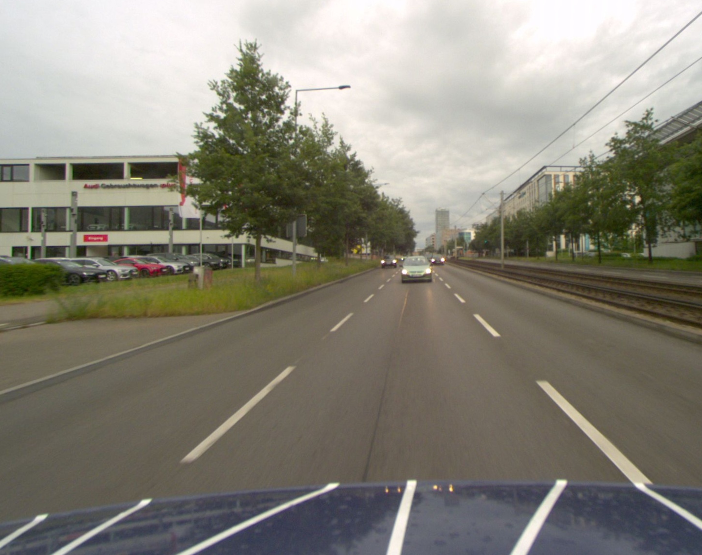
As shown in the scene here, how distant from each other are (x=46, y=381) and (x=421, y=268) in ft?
66.7

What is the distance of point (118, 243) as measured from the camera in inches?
1930

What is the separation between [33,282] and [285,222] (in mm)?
9136

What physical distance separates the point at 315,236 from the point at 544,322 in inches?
952

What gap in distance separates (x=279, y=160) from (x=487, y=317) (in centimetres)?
1142

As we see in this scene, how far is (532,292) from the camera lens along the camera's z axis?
16144 millimetres

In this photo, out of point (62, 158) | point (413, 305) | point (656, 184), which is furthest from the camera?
point (62, 158)

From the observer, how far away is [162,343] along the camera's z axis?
9.95 meters

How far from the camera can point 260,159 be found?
17.0 m

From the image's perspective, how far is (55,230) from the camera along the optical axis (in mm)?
50110

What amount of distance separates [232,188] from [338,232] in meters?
14.9

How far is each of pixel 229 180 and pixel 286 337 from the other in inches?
376

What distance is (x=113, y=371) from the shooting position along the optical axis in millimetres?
7764

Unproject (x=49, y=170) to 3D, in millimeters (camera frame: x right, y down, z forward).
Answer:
(-31380, -11520, 52007)

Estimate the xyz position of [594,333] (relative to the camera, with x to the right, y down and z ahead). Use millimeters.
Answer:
(4790, 1107, 8081)

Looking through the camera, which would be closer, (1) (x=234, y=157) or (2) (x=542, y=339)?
(2) (x=542, y=339)

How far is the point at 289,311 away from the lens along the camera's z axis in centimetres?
1463

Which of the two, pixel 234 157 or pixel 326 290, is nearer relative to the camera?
pixel 234 157

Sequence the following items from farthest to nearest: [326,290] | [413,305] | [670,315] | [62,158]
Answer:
[62,158] → [326,290] → [413,305] → [670,315]

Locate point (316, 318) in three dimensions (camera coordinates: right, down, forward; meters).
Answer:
(-0.85, 1.14, 12.76)

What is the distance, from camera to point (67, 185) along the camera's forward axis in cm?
4978

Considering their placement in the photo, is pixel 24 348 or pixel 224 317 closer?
pixel 24 348

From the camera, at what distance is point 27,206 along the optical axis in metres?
50.4
